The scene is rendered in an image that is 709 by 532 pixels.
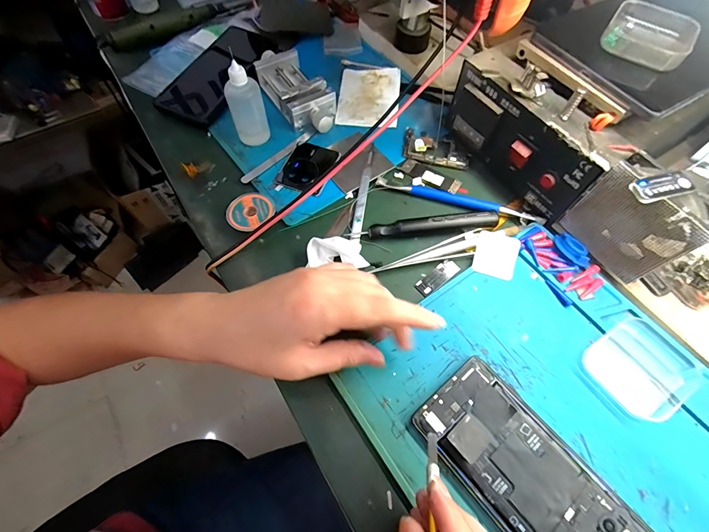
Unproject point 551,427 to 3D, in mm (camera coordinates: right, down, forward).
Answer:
(145, 119, 250)

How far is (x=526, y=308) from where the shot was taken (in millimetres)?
293

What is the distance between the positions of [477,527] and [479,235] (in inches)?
8.76

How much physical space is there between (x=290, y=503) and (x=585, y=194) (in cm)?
46.1

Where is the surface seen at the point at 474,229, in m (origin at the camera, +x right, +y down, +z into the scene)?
(0.113, -0.034, 0.318)

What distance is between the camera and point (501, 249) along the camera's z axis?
12.34 inches

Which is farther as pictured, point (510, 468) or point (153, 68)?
point (153, 68)

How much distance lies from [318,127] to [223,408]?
2.840 feet

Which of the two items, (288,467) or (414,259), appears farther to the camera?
(288,467)

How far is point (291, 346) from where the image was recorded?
0.715ft

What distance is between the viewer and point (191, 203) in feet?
1.10

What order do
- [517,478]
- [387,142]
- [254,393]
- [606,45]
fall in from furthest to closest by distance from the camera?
1. [254,393]
2. [387,142]
3. [606,45]
4. [517,478]

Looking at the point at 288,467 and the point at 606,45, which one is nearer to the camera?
the point at 606,45

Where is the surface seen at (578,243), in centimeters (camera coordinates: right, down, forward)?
(20.6, -2.1, 31.1)

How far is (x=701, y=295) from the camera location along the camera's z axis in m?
0.30

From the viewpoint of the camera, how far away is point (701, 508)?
0.23m

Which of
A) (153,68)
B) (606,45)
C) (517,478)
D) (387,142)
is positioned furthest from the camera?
(153,68)

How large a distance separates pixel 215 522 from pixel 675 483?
17.50 inches

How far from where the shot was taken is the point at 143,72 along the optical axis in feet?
1.39

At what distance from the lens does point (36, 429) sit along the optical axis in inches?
36.55

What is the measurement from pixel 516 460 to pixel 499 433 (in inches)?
0.73

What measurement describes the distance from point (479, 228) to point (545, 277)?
72 mm

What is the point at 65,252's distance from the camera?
3.324 ft
